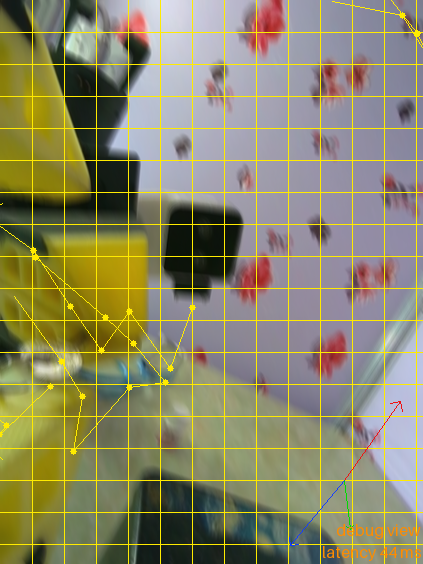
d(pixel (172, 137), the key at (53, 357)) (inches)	30
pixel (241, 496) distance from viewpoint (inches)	16
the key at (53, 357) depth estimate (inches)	4
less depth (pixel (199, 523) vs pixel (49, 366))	pixel (49, 366)
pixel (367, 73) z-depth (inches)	30
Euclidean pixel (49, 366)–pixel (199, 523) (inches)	8
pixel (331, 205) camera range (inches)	31
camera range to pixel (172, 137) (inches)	30
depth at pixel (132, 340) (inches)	4
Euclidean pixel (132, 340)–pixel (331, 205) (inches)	31
